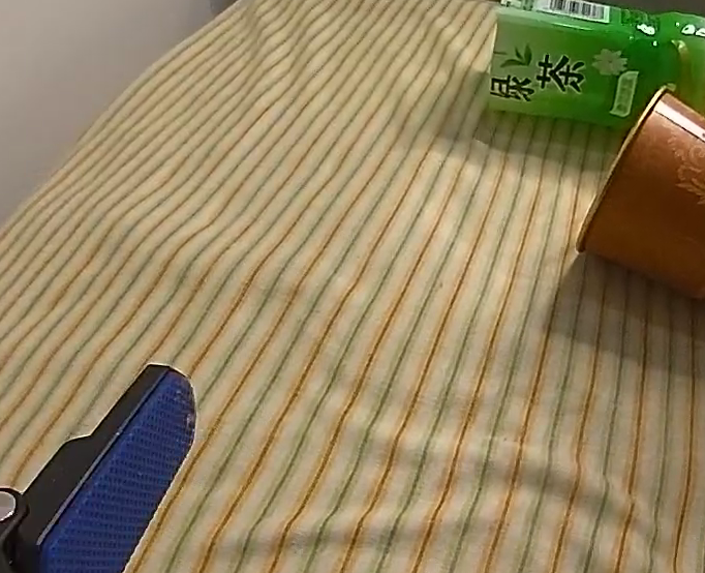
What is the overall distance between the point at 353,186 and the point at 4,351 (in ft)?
0.513

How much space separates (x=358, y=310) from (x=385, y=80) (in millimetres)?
151

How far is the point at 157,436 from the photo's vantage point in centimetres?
10.2

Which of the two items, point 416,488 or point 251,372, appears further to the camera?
point 251,372

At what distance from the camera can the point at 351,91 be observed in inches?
12.27

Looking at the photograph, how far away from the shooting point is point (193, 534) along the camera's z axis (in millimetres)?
169

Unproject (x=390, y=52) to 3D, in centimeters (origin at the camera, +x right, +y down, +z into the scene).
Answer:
(1.9, -12.9, 33.5)

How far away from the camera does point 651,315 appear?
0.210m

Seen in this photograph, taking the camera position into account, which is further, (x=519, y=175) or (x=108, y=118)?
(x=108, y=118)

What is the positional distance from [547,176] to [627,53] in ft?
0.215

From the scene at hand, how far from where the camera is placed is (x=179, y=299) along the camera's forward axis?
0.227 meters

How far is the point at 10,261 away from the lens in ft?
0.800

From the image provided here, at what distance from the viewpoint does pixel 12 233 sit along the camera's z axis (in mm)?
255

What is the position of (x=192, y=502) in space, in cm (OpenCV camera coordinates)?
(-4.8, 6.4, 17.6)

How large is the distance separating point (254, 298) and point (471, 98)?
15.4cm

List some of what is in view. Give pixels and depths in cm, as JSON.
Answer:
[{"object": "striped cushion", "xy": [318, 326], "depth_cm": 21.6}]

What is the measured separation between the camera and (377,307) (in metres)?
0.220
